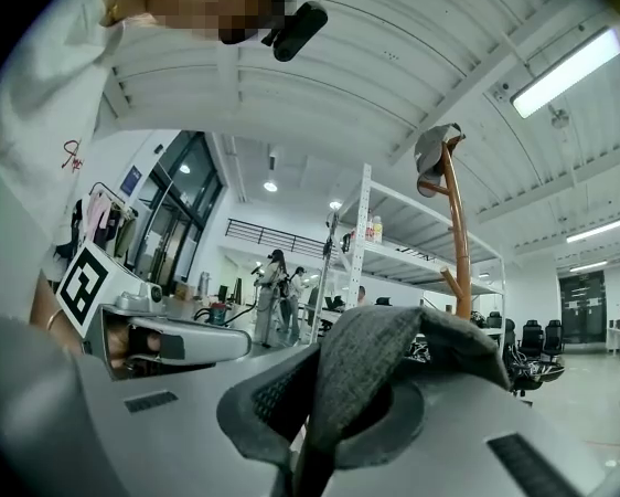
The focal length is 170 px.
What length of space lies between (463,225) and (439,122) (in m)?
1.51

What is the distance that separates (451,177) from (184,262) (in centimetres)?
601.1

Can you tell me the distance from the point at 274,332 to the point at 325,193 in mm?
4382

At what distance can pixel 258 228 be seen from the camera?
20.227ft

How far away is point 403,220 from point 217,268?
639.8 centimetres

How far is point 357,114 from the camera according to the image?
1400 millimetres

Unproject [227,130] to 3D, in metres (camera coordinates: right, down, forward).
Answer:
(-0.939, -1.319, 1.597)

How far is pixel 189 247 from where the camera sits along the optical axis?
4708 millimetres

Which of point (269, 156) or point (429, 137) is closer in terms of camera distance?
point (429, 137)

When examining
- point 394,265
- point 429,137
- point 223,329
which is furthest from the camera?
point 394,265

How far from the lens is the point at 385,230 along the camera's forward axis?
1456 millimetres

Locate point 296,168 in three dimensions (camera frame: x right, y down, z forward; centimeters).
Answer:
(-41.9, -229.4, 457.1)

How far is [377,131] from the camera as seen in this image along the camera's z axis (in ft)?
4.98

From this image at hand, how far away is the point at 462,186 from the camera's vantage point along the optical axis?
1.70m

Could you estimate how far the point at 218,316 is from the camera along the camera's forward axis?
2.65 meters

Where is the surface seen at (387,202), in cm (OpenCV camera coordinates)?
(54.1, -33.0, 107.9)

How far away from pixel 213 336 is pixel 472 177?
2.77 metres

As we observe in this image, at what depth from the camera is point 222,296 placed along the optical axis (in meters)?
5.41

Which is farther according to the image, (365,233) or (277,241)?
(277,241)

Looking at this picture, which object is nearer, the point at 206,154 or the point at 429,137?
the point at 429,137

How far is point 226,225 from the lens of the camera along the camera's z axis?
6212 millimetres

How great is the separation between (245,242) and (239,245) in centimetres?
23.4

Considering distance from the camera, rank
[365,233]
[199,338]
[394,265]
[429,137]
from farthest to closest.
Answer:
[394,265] > [365,233] > [429,137] > [199,338]
